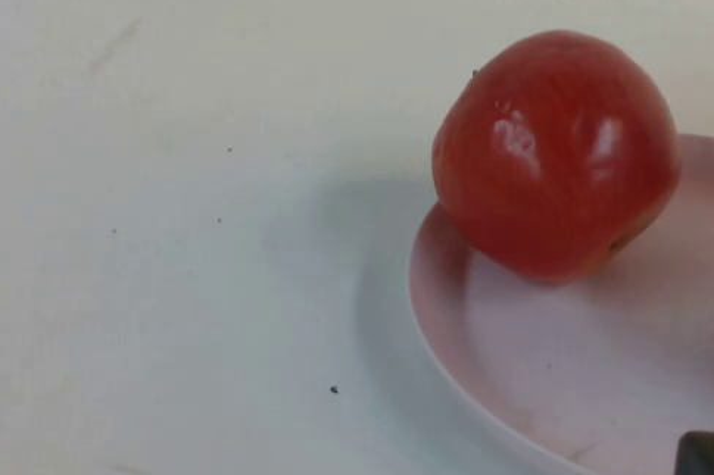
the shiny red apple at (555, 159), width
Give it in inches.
3.0 in or so.
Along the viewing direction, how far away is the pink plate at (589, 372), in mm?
That's 292 mm.
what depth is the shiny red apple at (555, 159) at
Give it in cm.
Roughly 27.4 cm from the viewpoint.
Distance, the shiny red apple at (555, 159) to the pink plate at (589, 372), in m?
Looks like 0.071 m.
